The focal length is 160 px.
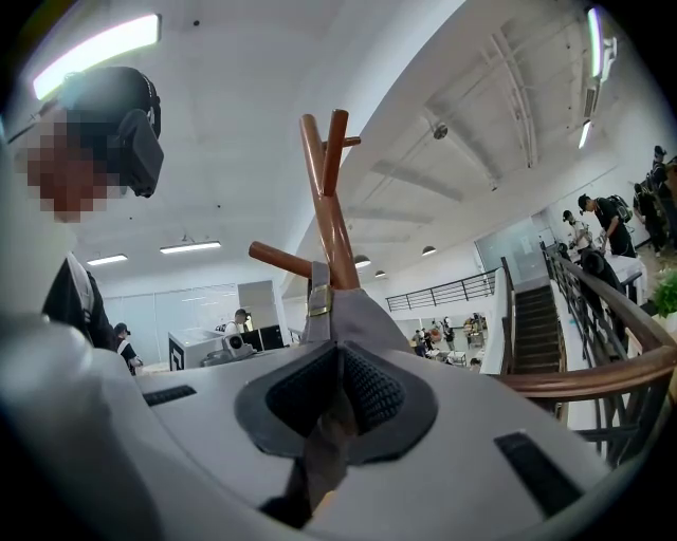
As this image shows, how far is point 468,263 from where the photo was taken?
190.13 inches

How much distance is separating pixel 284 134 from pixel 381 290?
25.813 ft

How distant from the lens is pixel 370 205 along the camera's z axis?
3809mm

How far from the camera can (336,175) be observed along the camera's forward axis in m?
0.171

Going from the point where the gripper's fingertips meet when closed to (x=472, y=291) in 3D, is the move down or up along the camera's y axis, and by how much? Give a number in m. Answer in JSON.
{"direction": "down", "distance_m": 0.809}

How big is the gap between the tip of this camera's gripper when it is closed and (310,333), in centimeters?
1.7

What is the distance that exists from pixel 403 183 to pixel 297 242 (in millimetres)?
2810

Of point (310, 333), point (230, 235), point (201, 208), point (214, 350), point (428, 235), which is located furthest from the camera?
point (428, 235)

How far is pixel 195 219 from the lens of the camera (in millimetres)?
2681

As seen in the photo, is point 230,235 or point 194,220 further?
point 230,235

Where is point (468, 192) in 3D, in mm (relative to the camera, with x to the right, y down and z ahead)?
(3946, -2281, 3876)

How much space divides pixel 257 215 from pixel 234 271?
4.983ft

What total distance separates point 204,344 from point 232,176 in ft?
10.282

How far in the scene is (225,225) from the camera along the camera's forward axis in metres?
3.231

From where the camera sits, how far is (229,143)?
5.476ft

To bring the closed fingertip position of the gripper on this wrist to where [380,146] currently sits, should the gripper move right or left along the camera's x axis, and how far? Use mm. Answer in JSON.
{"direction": "right", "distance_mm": 237}

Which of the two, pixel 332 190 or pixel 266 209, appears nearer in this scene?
pixel 332 190

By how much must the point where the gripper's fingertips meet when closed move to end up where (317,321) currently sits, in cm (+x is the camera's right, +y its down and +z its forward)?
(-1.0, -1.1, 1.2)

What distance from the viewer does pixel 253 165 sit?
2.180 meters

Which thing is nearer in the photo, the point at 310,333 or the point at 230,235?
the point at 310,333

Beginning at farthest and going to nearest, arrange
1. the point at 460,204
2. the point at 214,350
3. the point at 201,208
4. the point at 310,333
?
the point at 460,204 → the point at 201,208 → the point at 214,350 → the point at 310,333

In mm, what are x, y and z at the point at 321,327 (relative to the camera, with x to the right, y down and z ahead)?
(-14, 45, 116)

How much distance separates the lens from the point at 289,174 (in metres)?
2.198

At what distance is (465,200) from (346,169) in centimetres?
559.4

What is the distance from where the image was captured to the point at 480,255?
468.1 cm

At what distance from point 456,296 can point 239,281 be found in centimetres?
708.1

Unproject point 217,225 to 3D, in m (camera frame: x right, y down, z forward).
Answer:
(-2.826, -0.957, 3.116)
